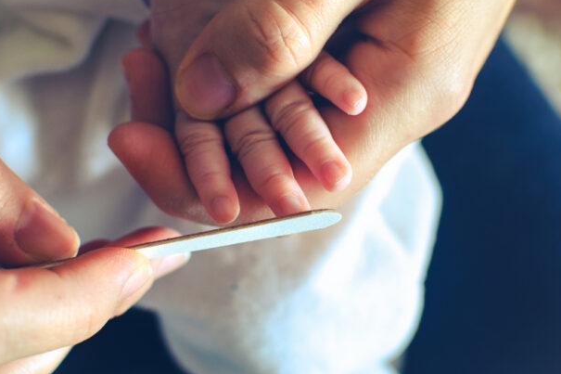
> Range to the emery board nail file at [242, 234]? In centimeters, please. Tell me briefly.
Approximately 21.4cm.
